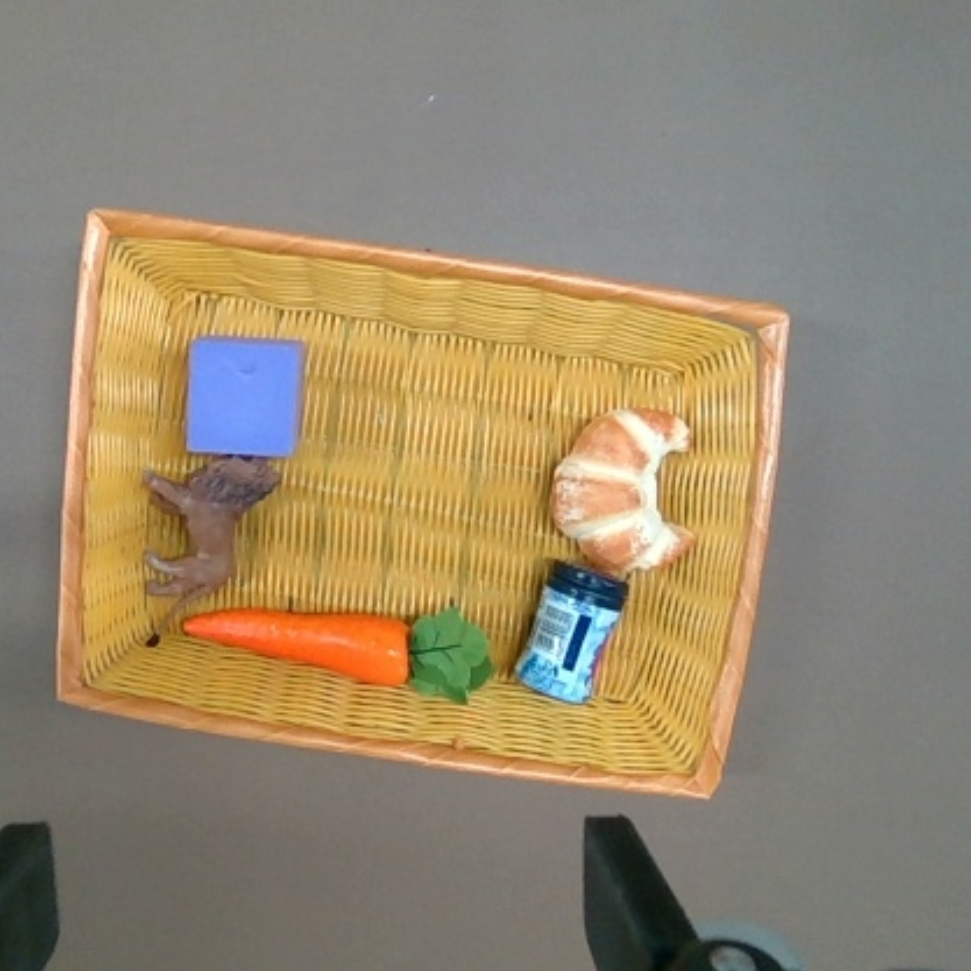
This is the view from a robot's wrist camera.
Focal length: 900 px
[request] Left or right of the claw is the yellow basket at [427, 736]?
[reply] right
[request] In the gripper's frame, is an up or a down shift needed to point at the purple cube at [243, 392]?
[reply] up
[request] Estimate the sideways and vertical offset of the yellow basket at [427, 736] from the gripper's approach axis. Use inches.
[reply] right by 1.6 in, down by 4.7 in
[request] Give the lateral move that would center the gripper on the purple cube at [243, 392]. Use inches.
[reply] left by 2.5 in
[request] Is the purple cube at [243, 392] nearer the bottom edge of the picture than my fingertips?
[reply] no
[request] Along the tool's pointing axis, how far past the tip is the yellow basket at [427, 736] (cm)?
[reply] 35.5 cm
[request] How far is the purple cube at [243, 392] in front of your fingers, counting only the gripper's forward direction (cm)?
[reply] 34.6 cm
